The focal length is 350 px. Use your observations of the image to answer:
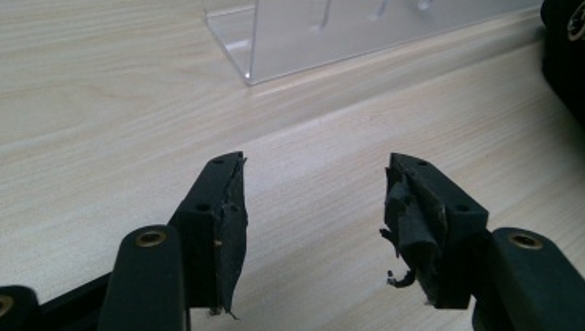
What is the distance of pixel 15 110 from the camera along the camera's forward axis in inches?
6.18

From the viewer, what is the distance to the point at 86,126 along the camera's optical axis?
159mm

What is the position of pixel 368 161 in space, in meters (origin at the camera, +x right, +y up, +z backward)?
(0.038, 0.002, -0.175)

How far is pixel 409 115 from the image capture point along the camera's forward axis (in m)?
0.20

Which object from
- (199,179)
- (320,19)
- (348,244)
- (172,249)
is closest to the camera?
(172,249)

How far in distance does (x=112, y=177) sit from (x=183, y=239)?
3.60 inches

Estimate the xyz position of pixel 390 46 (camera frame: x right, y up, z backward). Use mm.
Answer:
(64, 77, -225)

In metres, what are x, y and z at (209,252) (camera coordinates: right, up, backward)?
(-0.018, -0.019, -0.074)

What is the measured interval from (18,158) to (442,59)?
0.24 metres

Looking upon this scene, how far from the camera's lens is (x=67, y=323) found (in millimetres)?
63

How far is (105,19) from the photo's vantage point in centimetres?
20.1

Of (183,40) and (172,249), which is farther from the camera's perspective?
(183,40)

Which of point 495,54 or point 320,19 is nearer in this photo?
point 320,19

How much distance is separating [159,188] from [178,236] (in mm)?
84

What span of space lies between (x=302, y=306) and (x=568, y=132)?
7.84 inches

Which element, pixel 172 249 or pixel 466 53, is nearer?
pixel 172 249

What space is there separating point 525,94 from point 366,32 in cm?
11.7

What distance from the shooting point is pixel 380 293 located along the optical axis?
0.14 metres

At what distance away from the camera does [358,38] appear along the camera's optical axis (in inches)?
7.93

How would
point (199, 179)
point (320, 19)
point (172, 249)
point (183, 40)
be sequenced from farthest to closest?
point (183, 40) → point (320, 19) → point (199, 179) → point (172, 249)

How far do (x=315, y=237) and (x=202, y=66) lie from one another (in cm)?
11.5

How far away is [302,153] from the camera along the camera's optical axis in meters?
0.17

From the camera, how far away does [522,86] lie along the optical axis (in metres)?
0.23
